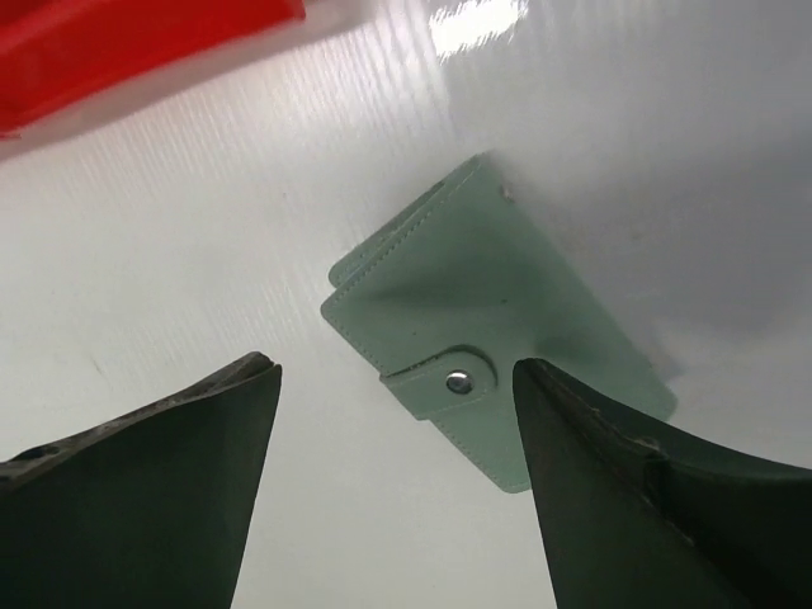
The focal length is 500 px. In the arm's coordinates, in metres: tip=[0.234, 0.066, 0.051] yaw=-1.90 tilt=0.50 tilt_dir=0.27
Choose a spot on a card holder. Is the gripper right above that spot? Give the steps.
Card holder: at (458, 292)
Spot straight below the gripper: (412, 332)
Gap right in the picture ≈ 0.015 m
Gap up in the picture ≈ 0.016 m
Picture right, in the arm's axes = (cos(yaw), sin(yaw)) = (cos(-1.90), sin(-1.90)) = (-0.323, -0.946)
Picture up, in the arm's axes = (-sin(yaw), cos(yaw)) = (0.946, -0.323)
Move = gap right · picture right + gap up · picture up = 0.015 · (-0.323, -0.946) + 0.016 · (0.946, -0.323) = (0.010, -0.019) m
Goal = tip + move = (0.234, 0.066) + (0.010, -0.019) = (0.244, 0.047) m
Length of the move = √(0.010² + (-0.019)²) = 0.021 m
Lined up (within 0.02 m)? 0.021 ≥ 0.02, so no
